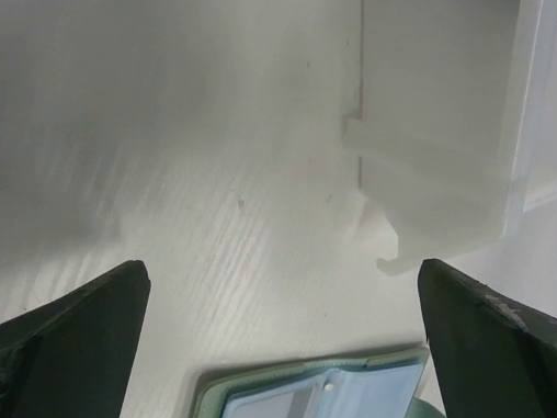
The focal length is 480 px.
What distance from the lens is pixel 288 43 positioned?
0.559ft

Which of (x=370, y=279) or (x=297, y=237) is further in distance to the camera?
(x=370, y=279)

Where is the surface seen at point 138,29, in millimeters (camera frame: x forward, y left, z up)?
(142, 42, 54)

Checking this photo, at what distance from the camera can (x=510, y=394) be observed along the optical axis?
0.289ft

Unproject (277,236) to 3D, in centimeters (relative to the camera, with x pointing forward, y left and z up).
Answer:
(19.9, 0.0, -1.1)

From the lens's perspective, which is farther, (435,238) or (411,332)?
(411,332)

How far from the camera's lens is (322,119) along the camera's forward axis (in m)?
0.190

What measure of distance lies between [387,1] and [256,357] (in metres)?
0.158

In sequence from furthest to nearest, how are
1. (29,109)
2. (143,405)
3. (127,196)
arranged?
(143,405) → (127,196) → (29,109)

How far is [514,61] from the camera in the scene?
127mm

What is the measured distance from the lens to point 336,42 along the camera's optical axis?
0.181m

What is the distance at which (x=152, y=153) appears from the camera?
15.8 centimetres

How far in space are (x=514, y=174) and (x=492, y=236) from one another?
0.022 metres

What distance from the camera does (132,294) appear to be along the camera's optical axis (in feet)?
0.440

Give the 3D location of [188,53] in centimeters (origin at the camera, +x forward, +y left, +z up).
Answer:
(15.2, 2.9, 5.0)

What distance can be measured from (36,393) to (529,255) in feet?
1.078

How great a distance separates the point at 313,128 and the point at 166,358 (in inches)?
4.28

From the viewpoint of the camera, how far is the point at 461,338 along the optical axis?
4.41 inches

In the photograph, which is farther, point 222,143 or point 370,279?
point 370,279

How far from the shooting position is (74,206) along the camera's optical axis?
15.0cm

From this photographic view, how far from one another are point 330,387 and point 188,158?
0.492 ft

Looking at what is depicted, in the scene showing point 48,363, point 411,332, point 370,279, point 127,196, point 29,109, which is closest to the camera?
point 48,363
